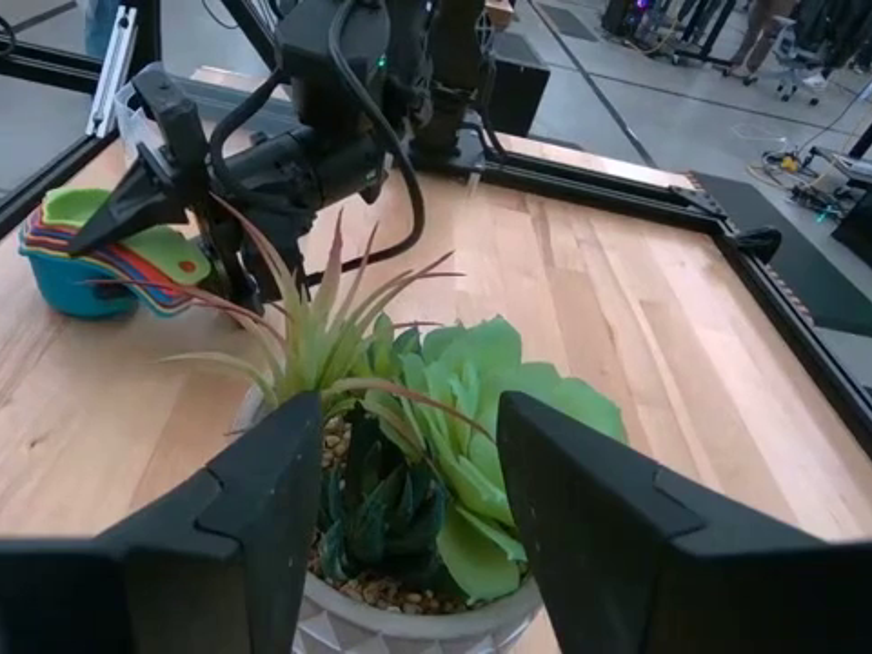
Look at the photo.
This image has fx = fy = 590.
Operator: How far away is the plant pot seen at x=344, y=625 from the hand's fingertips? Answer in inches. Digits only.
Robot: 3.6
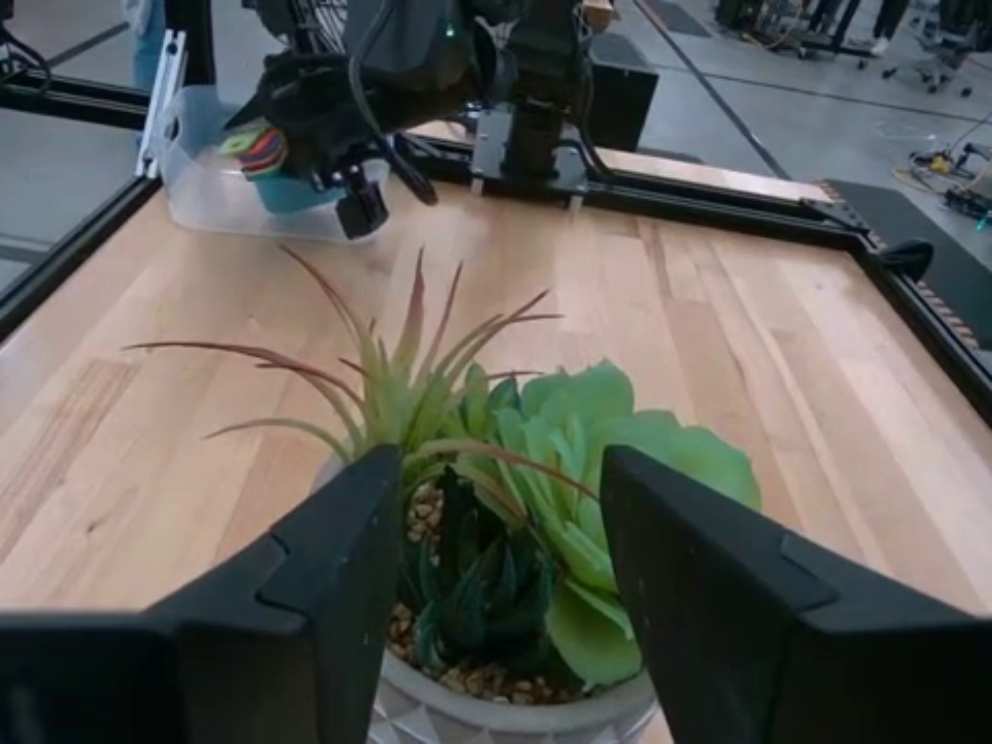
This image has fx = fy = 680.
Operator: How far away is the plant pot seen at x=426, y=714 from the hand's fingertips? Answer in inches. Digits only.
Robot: 3.7
